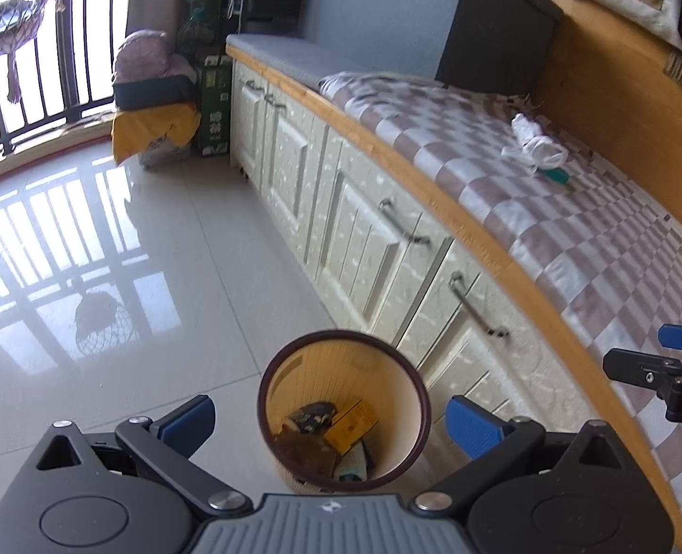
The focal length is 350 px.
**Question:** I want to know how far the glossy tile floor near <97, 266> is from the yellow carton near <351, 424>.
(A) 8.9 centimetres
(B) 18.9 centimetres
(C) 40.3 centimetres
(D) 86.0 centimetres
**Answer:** D

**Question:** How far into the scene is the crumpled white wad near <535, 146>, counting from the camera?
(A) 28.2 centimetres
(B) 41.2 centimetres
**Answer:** B

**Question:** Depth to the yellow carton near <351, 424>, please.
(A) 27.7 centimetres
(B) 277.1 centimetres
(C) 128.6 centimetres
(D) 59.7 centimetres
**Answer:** D

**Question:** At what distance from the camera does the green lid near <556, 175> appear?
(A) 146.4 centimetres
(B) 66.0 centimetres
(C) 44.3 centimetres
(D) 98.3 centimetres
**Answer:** C

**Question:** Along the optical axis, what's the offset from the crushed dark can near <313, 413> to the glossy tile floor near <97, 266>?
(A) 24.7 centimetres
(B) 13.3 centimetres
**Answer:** A

